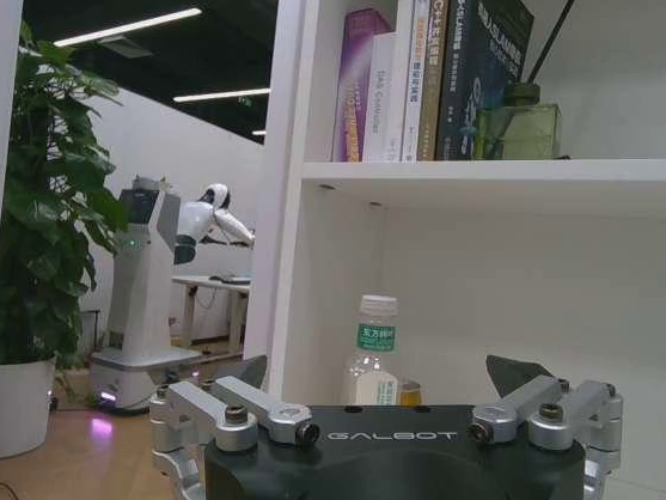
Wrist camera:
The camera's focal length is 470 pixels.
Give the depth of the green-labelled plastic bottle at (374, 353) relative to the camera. approximately 1.6 feet
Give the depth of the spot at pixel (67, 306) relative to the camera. approximately 6.9 feet
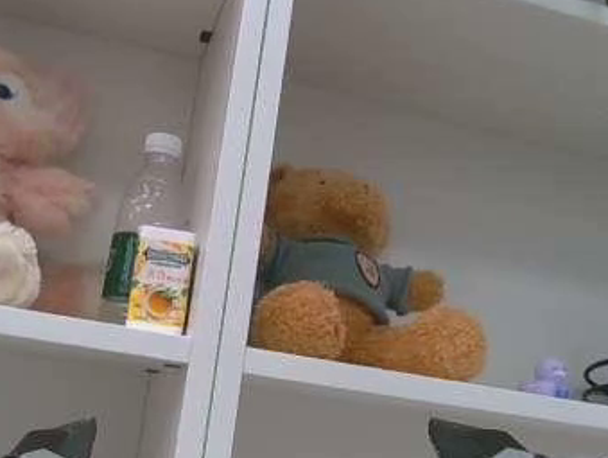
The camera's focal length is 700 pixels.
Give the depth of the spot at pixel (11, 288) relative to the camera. approximately 1.5 feet
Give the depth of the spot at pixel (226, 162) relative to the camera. approximately 1.7 feet
